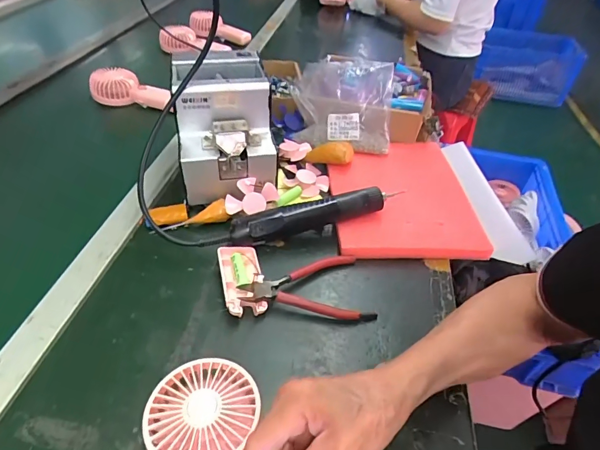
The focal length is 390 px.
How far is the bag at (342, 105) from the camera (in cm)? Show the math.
Edge pixels: (291, 95), (392, 95)
Real size parallel to the image plane ≈ 16.1 cm
Apparent size = 392 - 291 = 101 px
Depth = focal length · real size / apparent size = 390 · 16.1 / 101 = 62.2 cm
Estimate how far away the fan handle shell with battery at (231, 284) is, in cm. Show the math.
Edge pixels: (229, 246), (240, 317)
Real size parallel to the image plane ≈ 8.2 cm
Apparent size = √((240 - 229)² + (317 - 246)²) = 72 px
Depth = focal length · real size / apparent size = 390 · 8.2 / 72 = 44.4 cm
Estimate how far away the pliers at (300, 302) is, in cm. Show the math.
Edge pixels: (237, 286), (376, 317)
Real size parallel to the image plane ≈ 16.1 cm
Apparent size = √((376 - 237)² + (317 - 286)²) = 142 px
Depth = focal length · real size / apparent size = 390 · 16.1 / 142 = 44.2 cm
